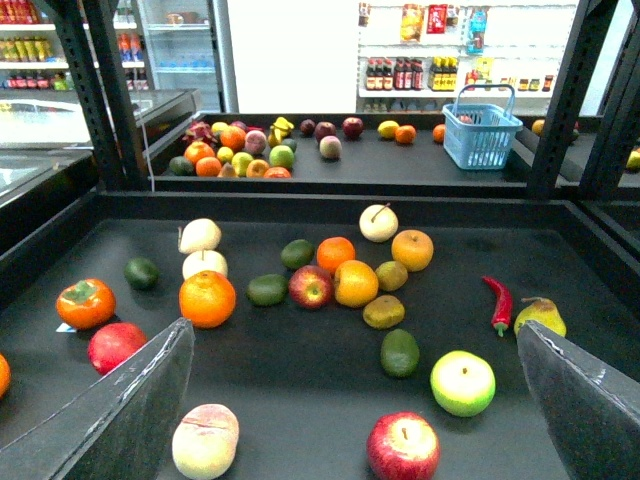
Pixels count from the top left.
how much farther is the surface at x=193, y=215 compared to the black shelf located at x=301, y=401
A rough figure will do. Answer in a sentence. The distance from the camera to the surface at x=193, y=215 exceeds that to the black shelf located at x=301, y=401 by 45 cm.
how much farther is the surface at x=358, y=233 compared to the surface at x=247, y=342
A rough figure will do. Answer in a sentence. The distance from the camera to the surface at x=358, y=233 exceeds that to the surface at x=247, y=342 by 30 cm.
How far away does the surface at x=381, y=319 sit from the point where this was shot? A rough figure will do. Answer in a sentence. The distance from the camera to the surface at x=381, y=319 is 67 cm.
Guess how far the surface at x=141, y=356 is from the lens. A rough figure will do. Answer in a sentence. The photo places the surface at x=141, y=356 at a depth of 8 cm.
Which of these two is further from the camera: the surface at x=372, y=464, the surface at x=228, y=368? Answer in a sentence. When the surface at x=372, y=464 and the surface at x=228, y=368 are compared by camera distance, the farther is the surface at x=228, y=368.
If you measured straight from the surface at x=141, y=356 to the black shelf located at x=301, y=401 with a ruler, what would you get? A rough figure will do. Answer in a sentence. The actual distance between the surface at x=141, y=356 and the black shelf located at x=301, y=401 is close to 52 cm.
